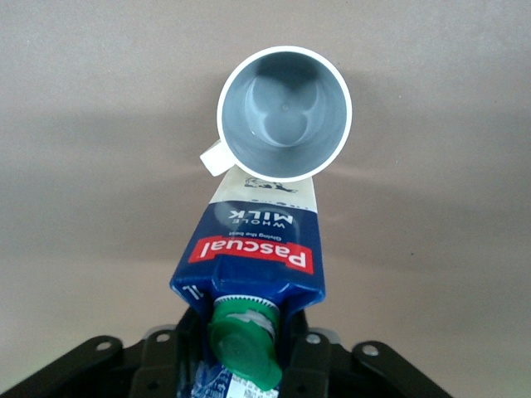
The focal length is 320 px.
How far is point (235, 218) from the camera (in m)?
0.177
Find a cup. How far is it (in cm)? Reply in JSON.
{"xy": [284, 105], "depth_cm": 28.0}
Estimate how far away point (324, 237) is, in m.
0.327
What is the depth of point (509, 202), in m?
0.301
